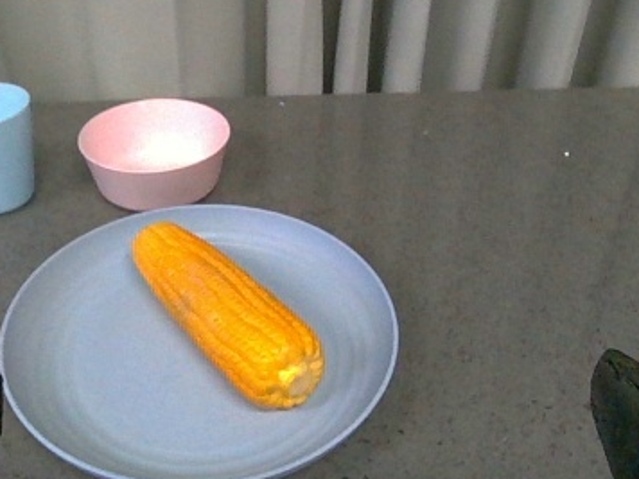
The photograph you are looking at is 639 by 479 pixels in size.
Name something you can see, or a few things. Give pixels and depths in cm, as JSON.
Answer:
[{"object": "corn", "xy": [225, 311], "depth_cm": 38.7}]

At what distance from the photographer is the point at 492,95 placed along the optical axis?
0.76 meters

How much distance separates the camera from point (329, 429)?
37.4cm

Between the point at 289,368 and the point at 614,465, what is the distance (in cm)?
27.4

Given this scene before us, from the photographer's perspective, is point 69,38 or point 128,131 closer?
point 128,131

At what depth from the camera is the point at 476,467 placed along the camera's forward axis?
1.222 ft

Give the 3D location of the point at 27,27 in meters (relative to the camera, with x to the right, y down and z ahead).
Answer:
(-0.286, -0.209, 0.667)

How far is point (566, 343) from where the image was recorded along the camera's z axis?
1.486 ft

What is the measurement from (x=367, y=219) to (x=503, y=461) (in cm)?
22.3

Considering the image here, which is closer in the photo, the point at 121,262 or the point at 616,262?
the point at 121,262

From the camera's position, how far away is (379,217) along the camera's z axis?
0.55 m

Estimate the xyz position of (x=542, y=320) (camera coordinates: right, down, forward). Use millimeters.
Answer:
(139, 50, 469)

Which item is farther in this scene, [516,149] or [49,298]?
[516,149]

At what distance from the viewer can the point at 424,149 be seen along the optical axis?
65.1cm

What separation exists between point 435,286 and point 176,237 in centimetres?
17.5

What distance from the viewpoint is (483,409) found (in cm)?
40.4

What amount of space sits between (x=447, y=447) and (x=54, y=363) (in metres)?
0.22

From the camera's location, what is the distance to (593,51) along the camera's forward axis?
2.498 ft
